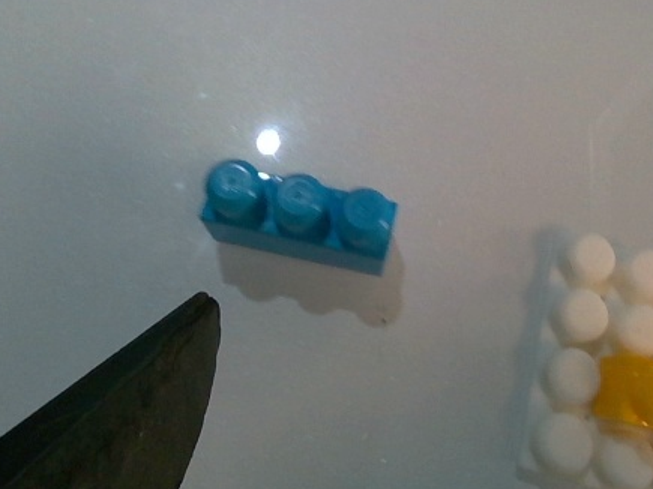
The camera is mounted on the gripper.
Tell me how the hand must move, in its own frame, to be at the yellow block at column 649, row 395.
right: 3.9 inches, down: 5.6 inches and forward: 4.3 inches
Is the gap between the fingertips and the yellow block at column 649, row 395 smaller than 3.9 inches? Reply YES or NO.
NO
